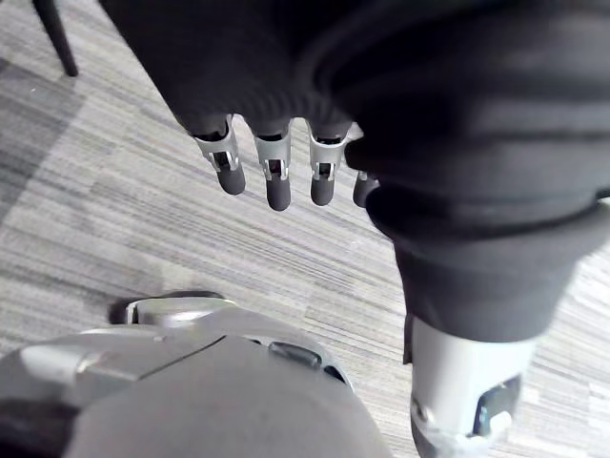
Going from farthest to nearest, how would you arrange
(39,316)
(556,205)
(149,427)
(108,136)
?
(108,136) → (39,316) → (149,427) → (556,205)

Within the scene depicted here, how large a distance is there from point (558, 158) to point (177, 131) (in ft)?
2.142

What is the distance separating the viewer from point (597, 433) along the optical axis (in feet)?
2.735

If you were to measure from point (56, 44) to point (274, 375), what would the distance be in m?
0.700

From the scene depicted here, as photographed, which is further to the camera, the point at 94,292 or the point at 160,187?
the point at 160,187

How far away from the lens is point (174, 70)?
0.073m

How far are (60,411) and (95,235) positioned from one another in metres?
0.516

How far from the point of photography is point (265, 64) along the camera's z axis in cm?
6.5

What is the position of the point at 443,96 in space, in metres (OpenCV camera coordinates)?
(0.020, -0.022, 0.044)

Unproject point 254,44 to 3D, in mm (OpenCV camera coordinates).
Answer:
(-12, -41, 60)

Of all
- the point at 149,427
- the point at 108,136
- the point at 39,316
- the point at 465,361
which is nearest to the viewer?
the point at 465,361

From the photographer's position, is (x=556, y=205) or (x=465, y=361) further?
(x=465, y=361)

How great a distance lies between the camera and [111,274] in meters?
0.507

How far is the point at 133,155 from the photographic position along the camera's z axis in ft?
1.798

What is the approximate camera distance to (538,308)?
0.206ft

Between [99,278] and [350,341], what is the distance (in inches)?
19.47

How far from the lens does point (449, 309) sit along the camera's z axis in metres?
0.067

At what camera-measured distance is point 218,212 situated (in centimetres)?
58.0

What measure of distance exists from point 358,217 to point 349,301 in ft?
0.645

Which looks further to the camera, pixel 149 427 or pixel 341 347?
pixel 341 347

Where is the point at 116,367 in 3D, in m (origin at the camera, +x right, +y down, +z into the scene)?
(-0.080, 0.052, 0.118)

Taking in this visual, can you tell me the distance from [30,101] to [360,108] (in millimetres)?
723

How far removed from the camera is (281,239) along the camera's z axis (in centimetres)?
61.0
